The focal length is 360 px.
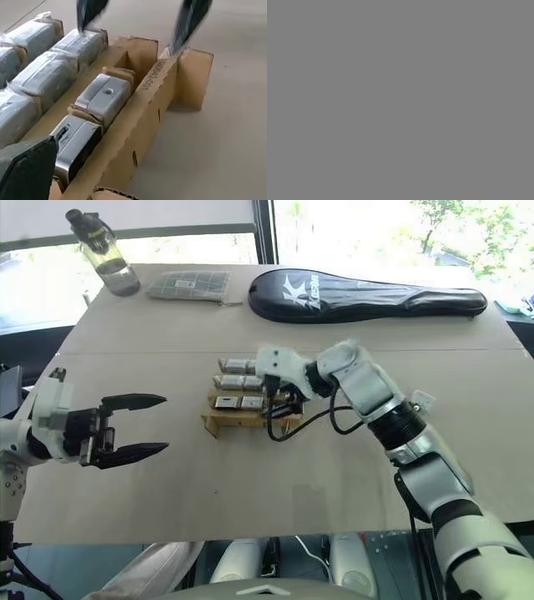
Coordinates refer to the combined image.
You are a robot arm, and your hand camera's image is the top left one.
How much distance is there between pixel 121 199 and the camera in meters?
0.17

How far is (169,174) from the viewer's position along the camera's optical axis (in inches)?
9.12

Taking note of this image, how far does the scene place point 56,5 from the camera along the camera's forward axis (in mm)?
432

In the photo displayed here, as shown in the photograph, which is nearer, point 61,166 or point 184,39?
point 61,166

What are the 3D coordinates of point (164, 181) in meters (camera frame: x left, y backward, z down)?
(-0.020, -0.228, 0.052)

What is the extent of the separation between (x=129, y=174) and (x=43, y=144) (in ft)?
0.44

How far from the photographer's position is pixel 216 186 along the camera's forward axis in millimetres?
223

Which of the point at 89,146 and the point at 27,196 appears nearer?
the point at 27,196

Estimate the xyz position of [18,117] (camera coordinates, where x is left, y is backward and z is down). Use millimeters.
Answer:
(70, -222, 11)

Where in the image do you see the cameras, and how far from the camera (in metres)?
[90, 109], 0.220 metres

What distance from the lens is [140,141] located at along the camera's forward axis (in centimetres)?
22.9

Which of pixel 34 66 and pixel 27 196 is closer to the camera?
pixel 27 196

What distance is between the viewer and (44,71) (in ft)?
0.83

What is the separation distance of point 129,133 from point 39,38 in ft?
0.44

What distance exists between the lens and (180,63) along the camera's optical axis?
0.27 m

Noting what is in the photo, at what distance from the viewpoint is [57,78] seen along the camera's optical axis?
252mm

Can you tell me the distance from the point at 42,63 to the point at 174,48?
9.5 cm

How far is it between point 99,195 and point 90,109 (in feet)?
0.21
